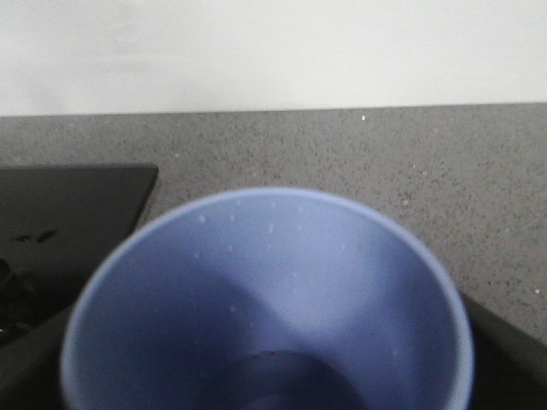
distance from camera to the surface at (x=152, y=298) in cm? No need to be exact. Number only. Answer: 10
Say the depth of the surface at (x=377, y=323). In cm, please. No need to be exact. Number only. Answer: 11
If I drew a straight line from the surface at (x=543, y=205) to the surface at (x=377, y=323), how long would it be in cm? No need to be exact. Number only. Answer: 25
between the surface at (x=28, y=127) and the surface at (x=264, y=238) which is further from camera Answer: surface at (x=28, y=127)
